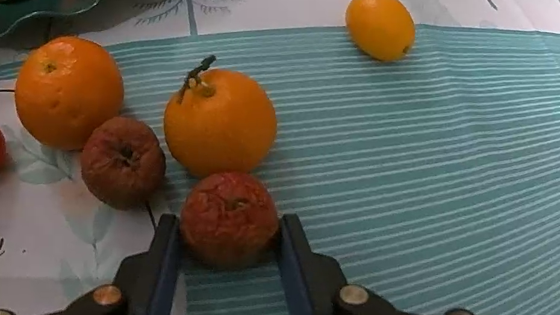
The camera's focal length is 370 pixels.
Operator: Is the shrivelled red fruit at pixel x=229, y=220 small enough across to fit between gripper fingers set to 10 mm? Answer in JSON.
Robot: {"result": false}
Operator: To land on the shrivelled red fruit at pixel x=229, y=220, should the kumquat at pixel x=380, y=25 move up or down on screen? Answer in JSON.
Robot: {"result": "down"}
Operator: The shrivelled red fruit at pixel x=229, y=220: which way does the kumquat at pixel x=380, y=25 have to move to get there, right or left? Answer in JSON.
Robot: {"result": "left"}
